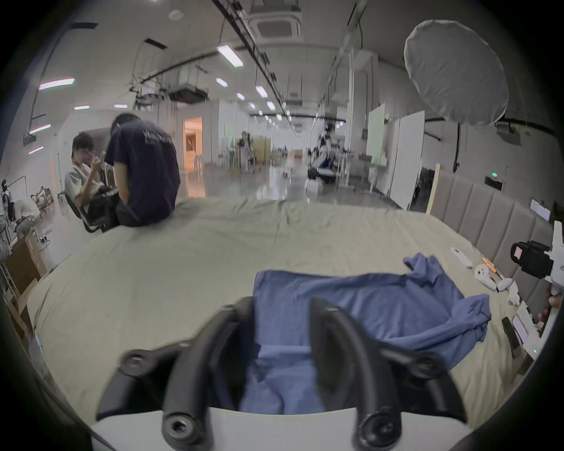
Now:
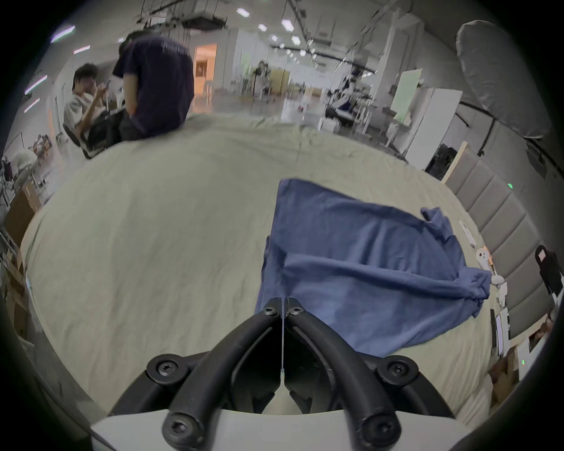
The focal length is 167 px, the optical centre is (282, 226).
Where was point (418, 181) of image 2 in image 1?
[401, 226]
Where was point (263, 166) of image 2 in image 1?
[242, 259]
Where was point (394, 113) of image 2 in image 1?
[370, 157]
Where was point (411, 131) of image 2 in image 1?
[390, 169]
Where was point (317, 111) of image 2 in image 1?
[302, 173]
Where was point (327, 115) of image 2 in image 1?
[310, 177]
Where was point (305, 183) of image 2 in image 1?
[279, 272]
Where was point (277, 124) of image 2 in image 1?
[258, 204]
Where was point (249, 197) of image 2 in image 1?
[229, 294]
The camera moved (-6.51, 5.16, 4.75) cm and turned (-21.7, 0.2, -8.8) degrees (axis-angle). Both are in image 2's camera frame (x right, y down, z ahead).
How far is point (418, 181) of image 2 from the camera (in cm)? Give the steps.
Match in image 1: (401, 226)
Lens distortion: too large to triangulate
Depth by eye ≈ 63.1 cm
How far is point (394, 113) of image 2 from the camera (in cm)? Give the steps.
Match in image 1: (370, 157)
Lens distortion: too large to triangulate
Depth by eye ≈ 248.7 cm
